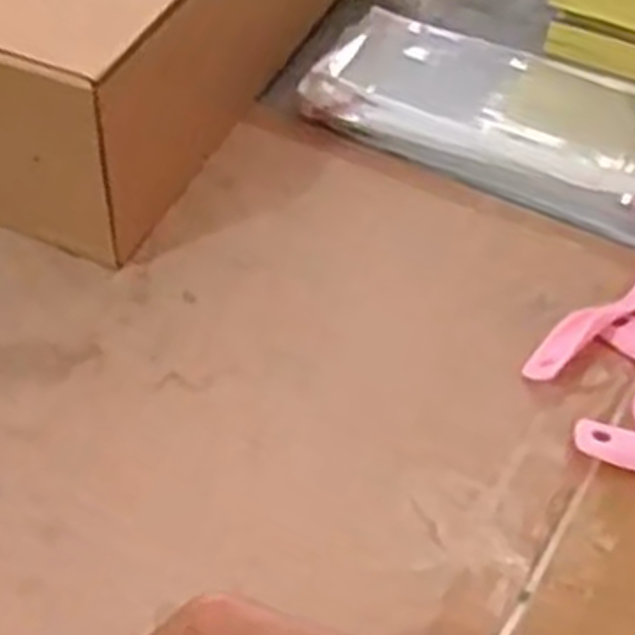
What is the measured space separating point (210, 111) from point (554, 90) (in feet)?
0.686

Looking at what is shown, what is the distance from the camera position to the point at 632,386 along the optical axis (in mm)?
483

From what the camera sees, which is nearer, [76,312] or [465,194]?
[76,312]

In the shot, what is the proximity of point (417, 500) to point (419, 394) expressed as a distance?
0.052 m

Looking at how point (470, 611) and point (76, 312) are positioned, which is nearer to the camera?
point (470, 611)

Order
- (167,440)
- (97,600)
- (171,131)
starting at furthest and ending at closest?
(171,131), (167,440), (97,600)

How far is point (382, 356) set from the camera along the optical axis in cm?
49.1

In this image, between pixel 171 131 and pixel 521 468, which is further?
pixel 171 131

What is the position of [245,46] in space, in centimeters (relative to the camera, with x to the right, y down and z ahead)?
(-3.6, -13.3, 56.7)

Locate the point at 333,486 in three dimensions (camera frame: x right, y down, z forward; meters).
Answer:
(0.006, 0.065, 0.445)

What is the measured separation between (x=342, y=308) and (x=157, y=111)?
118 millimetres

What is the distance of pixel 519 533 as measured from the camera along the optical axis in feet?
1.419

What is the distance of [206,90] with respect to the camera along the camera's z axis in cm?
54.6

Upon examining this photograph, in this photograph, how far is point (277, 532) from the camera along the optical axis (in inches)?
16.86

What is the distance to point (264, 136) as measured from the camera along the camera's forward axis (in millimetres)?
587

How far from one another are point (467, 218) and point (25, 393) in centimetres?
22.6

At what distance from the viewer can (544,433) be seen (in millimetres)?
466

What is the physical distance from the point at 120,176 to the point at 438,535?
198 mm

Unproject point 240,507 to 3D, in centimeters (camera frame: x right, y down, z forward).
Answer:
(-2.9, 7.2, 43.4)

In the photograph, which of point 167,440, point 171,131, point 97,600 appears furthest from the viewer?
point 171,131

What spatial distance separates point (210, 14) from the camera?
1.675 feet

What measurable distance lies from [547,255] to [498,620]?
7.62 inches

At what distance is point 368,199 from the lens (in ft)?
1.839
